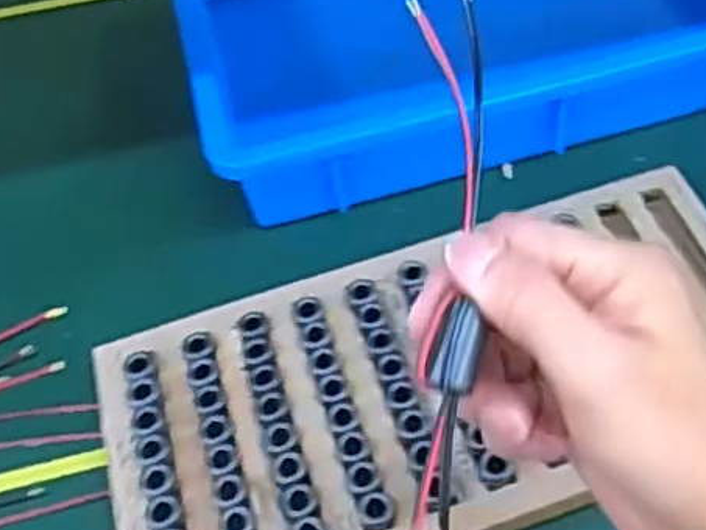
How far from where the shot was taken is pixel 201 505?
46.3 centimetres

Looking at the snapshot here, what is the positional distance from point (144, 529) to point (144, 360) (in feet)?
0.294

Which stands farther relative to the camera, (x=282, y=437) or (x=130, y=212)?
(x=130, y=212)

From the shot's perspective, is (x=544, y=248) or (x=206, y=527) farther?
(x=206, y=527)

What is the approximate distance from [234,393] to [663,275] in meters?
0.273

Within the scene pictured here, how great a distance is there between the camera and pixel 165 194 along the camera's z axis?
2.082ft

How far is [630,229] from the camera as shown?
1.732 feet

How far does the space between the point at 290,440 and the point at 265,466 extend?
0.018m

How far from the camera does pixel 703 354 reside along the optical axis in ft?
0.883

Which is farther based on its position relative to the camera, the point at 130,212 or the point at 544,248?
the point at 130,212

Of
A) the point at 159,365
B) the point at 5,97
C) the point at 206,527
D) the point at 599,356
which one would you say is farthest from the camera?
the point at 5,97

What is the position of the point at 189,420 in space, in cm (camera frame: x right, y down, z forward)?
(-8.2, 7.9, 48.8)

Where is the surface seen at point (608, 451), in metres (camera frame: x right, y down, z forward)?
(0.076, 0.055, 0.271)

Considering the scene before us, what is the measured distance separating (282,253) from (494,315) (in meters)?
0.327

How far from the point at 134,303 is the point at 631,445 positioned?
0.384 metres

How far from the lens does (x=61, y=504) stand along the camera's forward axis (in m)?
0.496

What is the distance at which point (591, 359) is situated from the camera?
26.8 cm

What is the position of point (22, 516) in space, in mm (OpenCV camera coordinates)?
(-166, 127, 498)

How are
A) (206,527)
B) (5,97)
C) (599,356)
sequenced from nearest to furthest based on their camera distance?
(599,356) → (206,527) → (5,97)

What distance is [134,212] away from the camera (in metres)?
0.631

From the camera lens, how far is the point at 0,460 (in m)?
0.526

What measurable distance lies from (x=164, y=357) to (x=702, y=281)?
295mm

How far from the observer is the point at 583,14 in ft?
2.289
